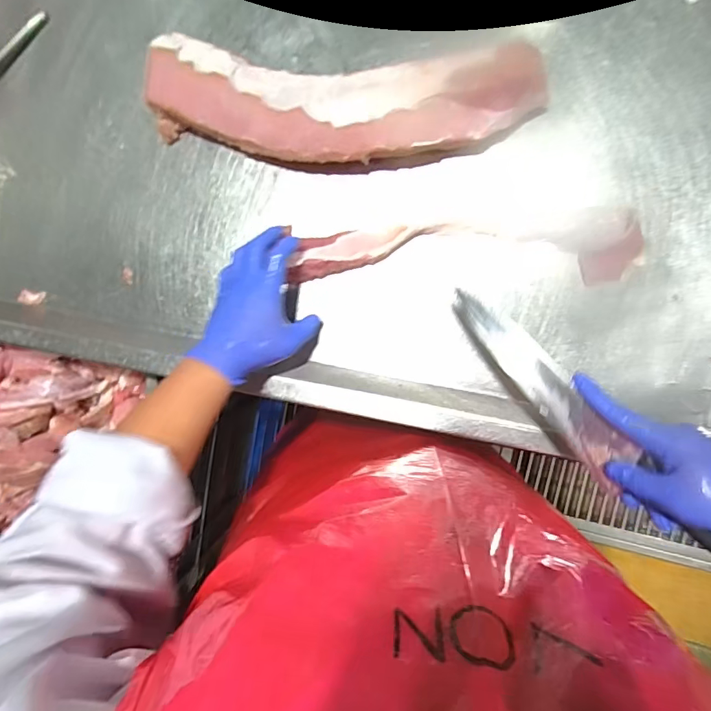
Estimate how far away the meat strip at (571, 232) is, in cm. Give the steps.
Edges: (299, 246), (643, 246)
Real size ~ 38.6 cm
Size in the image = 643 - 299 = 344 px
Focal length ~ 450 px
Distance = focal length * real size / size in the image = 450 * 38.6 / 344 = 50.5 cm
